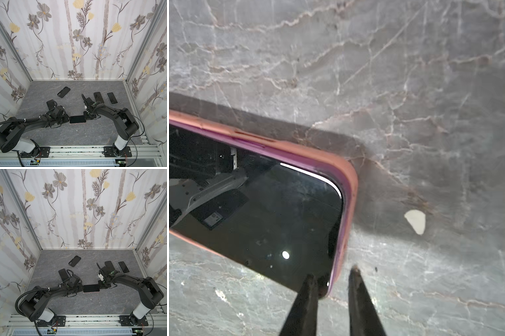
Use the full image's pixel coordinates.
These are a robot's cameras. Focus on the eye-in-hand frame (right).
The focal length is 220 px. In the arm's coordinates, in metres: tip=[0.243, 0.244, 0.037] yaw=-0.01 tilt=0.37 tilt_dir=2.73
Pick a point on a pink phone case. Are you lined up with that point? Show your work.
Pink phone case: at (349, 189)
Spot straight below the gripper: (340, 257)
Error right in the picture ~ 0.004 m
Error up in the picture ~ 0.035 m
Picture right, in the arm's axes = (cos(yaw), sin(yaw)) = (cos(-0.01), sin(-0.01)) = (1.000, -0.010)
Picture up, in the arm's axes = (-sin(yaw), cos(yaw)) = (0.010, 1.000)
Move = error right * picture right + error up * picture up = 0.004 * (1.000, -0.010) + 0.035 * (0.010, 1.000) = (0.004, 0.035) m
New position = tip + move = (0.243, 0.244) + (0.004, 0.035) = (0.247, 0.279) m
Length of the move = sqrt(0.004**2 + 0.035**2) = 0.035 m
Lined up (within 0.02 m)? 0.035 >= 0.02, so no
